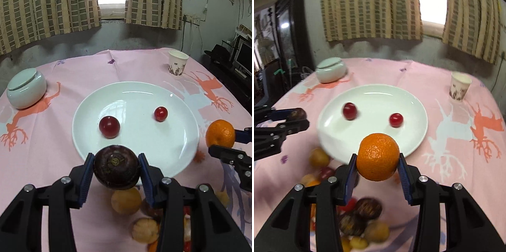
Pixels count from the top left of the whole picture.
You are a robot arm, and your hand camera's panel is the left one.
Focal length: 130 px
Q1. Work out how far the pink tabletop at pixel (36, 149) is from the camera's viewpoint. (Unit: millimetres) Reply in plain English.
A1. Somewhere near 222 millimeters.

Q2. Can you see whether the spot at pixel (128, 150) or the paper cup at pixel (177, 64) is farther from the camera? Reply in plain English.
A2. The paper cup at pixel (177, 64) lies farther out.

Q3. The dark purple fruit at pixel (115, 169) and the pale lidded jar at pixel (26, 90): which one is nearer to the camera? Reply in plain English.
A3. It's the dark purple fruit.

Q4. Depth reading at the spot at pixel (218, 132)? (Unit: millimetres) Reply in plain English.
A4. Close to 132 millimeters.

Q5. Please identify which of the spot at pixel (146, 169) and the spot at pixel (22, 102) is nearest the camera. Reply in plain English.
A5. The spot at pixel (146, 169), it seems.

